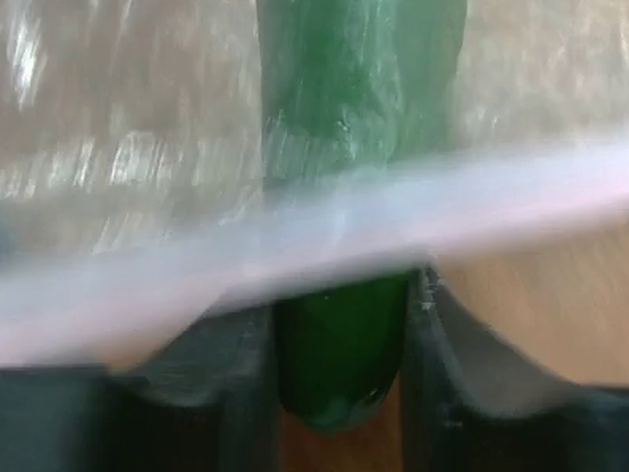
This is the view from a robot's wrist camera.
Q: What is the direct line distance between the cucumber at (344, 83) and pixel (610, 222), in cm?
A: It's about 8.6 centimeters.
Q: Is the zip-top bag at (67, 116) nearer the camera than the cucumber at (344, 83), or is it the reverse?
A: the cucumber
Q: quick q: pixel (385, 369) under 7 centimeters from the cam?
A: nope
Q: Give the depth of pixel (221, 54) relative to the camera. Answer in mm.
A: 158 millimeters.
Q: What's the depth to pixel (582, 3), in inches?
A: That's 5.9 inches.
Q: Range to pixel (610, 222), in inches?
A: Looks like 6.0 inches.
